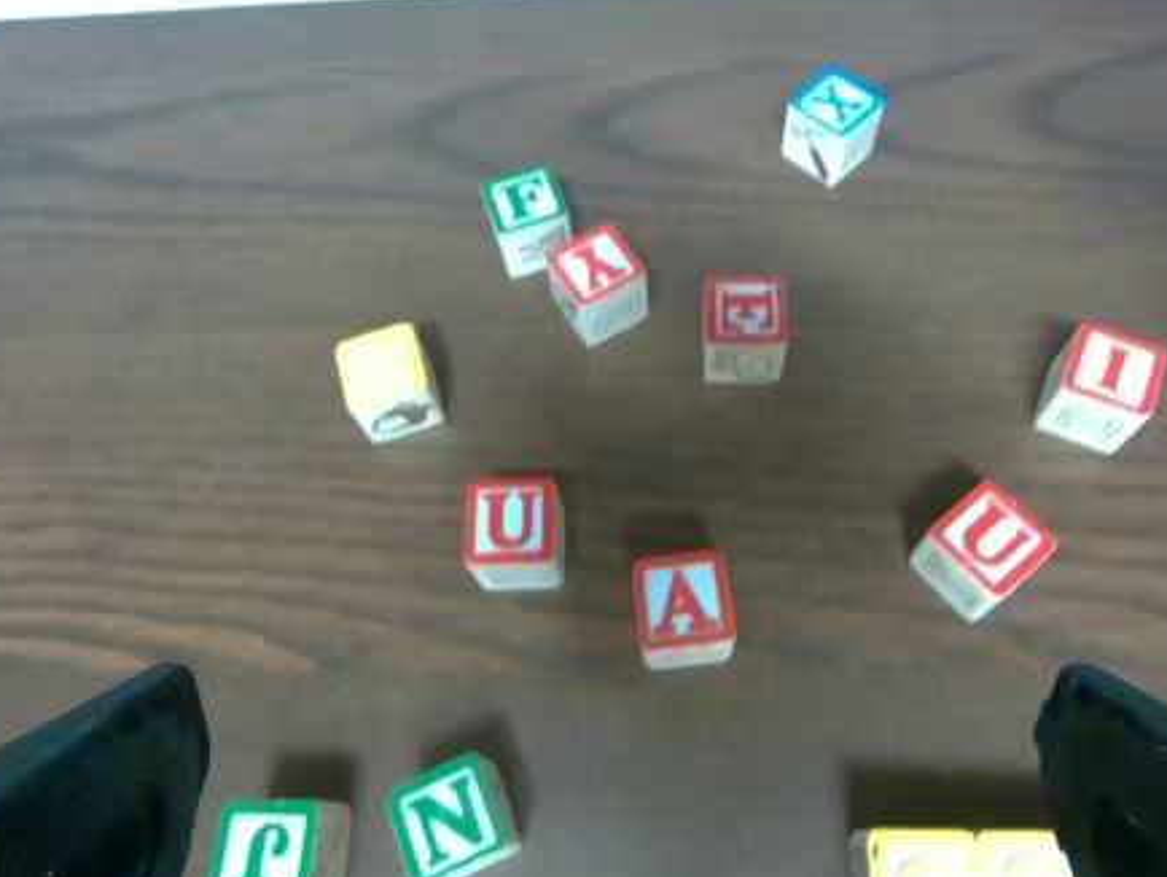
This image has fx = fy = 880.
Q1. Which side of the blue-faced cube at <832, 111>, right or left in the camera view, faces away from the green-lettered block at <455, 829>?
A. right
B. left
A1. A

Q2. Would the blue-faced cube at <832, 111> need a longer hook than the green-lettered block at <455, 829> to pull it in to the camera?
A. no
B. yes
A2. B

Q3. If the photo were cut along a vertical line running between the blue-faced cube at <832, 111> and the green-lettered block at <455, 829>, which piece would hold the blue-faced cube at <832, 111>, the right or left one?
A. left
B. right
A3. B

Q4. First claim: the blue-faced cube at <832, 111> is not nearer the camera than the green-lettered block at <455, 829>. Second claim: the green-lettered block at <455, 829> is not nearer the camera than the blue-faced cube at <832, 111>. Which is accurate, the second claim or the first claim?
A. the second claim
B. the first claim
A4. B

